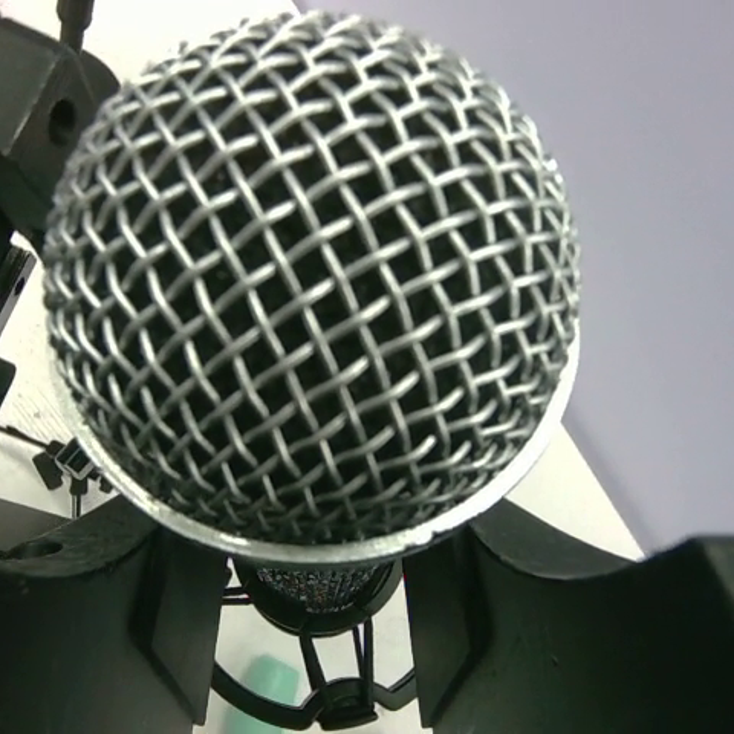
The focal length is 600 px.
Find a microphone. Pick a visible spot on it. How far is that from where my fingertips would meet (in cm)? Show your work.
Where the fingertips would meet: pixel (315, 441), depth ≈ 14.9 cm
Microphone: pixel (311, 251), depth ≈ 5.7 cm
Forward = object depth − fingertip depth = 5.7 − 14.9 = -9.2 cm
Right of the fingertips ≈ 0.1 cm
Down from the fingertips ≈ -2.9 cm
Distance = √(forward² + right² + down²) = √((-9.2)² + 0.1² + (-2.9)²) = 9.6 cm
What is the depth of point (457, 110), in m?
0.061
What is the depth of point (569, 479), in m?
0.716
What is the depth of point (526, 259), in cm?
6.3
